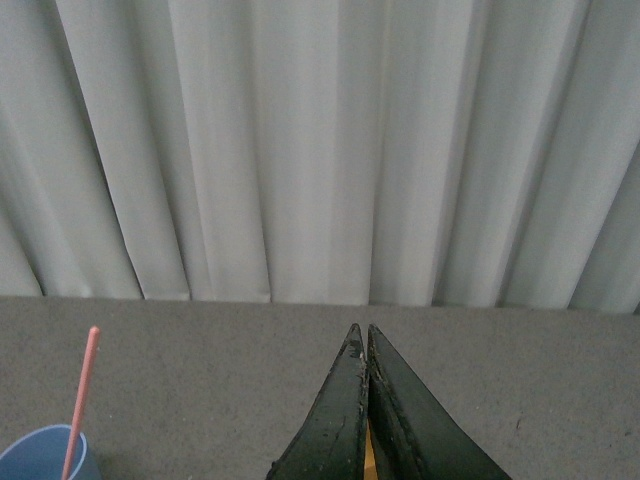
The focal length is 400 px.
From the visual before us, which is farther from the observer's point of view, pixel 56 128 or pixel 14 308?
pixel 14 308

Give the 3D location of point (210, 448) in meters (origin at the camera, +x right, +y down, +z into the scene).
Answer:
(-0.129, 0.240, 0.465)

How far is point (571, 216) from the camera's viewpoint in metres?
0.604

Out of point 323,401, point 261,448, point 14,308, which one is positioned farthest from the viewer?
point 14,308

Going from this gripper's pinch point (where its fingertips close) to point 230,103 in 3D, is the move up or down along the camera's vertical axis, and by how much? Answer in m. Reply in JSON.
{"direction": "up", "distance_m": 0.203}

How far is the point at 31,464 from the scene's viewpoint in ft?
1.222

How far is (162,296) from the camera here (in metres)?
0.693

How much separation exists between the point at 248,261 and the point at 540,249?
1.594 ft

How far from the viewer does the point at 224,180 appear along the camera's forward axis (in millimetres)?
557

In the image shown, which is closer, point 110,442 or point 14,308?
point 110,442

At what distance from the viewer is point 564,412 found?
1.655ft

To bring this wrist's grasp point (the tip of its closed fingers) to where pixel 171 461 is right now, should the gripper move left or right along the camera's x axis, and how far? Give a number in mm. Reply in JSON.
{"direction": "left", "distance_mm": 178}

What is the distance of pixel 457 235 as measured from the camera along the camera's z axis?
0.665 metres

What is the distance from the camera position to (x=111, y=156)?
1.752 ft

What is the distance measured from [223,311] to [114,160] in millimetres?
287

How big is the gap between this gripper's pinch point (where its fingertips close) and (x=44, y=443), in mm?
419

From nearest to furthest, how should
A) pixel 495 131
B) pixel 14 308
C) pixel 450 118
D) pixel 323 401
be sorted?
pixel 323 401
pixel 450 118
pixel 495 131
pixel 14 308

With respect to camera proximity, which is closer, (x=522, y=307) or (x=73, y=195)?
(x=73, y=195)

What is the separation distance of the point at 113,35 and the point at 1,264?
0.459 m

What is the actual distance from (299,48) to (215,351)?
0.435 meters

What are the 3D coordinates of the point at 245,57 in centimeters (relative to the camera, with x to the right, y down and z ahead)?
(-9.2, -23.2, 48.9)

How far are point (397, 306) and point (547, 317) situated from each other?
0.248 meters

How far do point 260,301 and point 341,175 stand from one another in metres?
0.274

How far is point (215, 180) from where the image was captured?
556mm

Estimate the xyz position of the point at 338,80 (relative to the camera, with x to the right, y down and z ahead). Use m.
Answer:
(0.022, -0.202, 0.487)

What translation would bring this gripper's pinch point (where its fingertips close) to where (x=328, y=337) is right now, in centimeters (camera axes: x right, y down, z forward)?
(0.5, 12.1, 51.8)

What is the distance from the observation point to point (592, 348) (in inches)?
23.56
